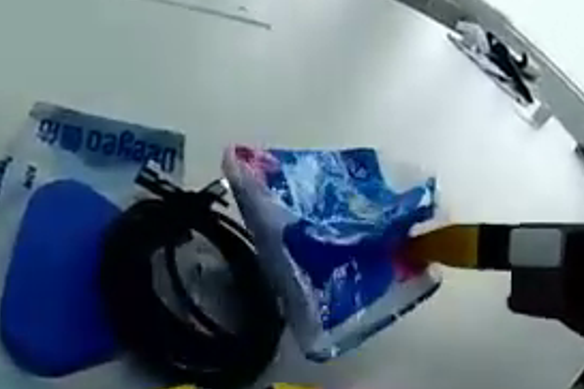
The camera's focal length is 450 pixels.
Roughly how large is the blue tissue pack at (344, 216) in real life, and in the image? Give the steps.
Real size ≈ 10.4 cm
Edges: (317, 150), (390, 324)
Size in pixels = √((390 - 317)² + (324 - 150)²) = 189 px
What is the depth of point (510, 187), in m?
0.603
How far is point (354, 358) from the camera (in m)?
0.258
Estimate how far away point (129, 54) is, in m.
0.388
